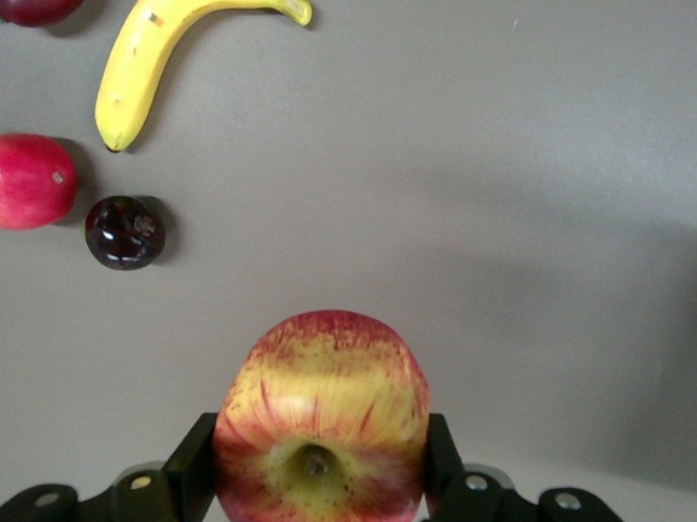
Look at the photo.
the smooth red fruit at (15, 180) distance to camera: 33.6 centimetres.
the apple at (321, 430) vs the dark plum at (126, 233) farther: The dark plum.
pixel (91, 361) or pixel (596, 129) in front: Pixel (596, 129).
